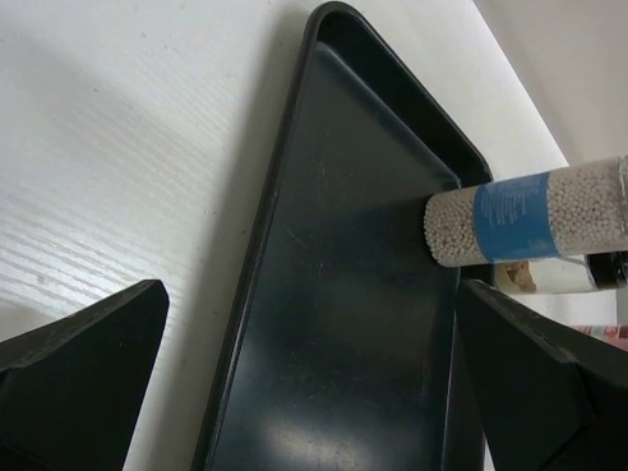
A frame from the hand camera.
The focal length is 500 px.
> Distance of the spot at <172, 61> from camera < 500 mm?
yes
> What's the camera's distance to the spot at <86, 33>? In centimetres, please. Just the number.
19.9
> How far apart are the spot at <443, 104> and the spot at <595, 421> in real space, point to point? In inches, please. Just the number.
15.5
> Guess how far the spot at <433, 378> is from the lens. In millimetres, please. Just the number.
358
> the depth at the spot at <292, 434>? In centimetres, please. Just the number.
24.9
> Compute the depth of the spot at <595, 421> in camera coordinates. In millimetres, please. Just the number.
68
